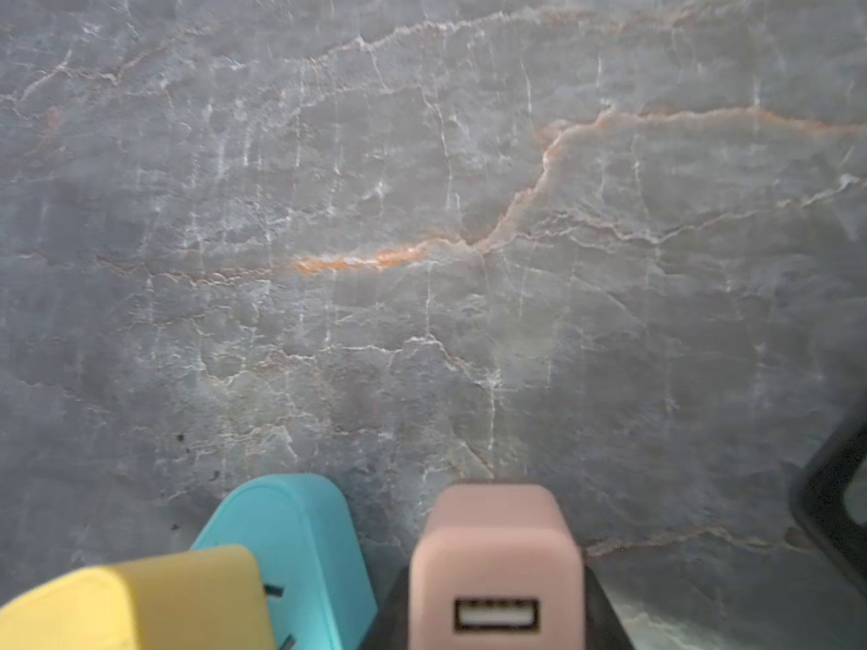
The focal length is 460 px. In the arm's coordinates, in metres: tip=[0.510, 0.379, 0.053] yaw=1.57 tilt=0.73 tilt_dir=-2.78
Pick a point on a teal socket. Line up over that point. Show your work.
Teal socket: at (294, 541)
Where the gripper would land: (489, 600)
Offset right in the image ≈ -0.054 m
Offset up in the image ≈ 0.007 m
Image right, in the arm's axes = (cos(yaw), sin(yaw)) = (cos(1.57), sin(1.57)) = (0.001, 1.000)
Image up, in the arm's axes = (-sin(yaw), cos(yaw)) = (-1.000, 0.001)
Move = offset right * image right + offset up * image up = -0.054 * (0.001, 1.000) + 0.007 * (-1.000, 0.001) = (-0.007, -0.054) m
Goal = tip + move = (0.510, 0.379) + (-0.007, -0.054) = (0.503, 0.325) m
Length of the move = sqrt((-0.007)^2 + (-0.054)^2) = 0.054 m
Lined up before the move (within 0.02 m)? 0.054 >= 0.02, so no
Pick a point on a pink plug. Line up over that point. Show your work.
Pink plug: at (493, 619)
Where the gripper would land: (489, 600)
Offset right in the image ≈ 0.009 m
Offset up in the image ≈ 0.006 m, ignoring height (the point only appears below the landing spot because of the viewpoint)
Image right, in the arm's axes = (cos(yaw), sin(yaw)) = (cos(1.57), sin(1.57)) = (0.001, 1.000)
Image up, in the arm's axes = (-sin(yaw), cos(yaw)) = (-1.000, 0.001)
Move = offset right * image right + offset up * image up = 0.009 * (0.001, 1.000) + 0.006 * (-1.000, 0.001) = (-0.006, 0.009) m
Goal = tip + move = (0.510, 0.379) + (-0.006, 0.009) = (0.504, 0.388) m
Length of the move = sqrt((-0.006)^2 + 0.009^2) = 0.011 m
Lined up before the move (within 0.02 m)? 0.011 < 0.02, so yes
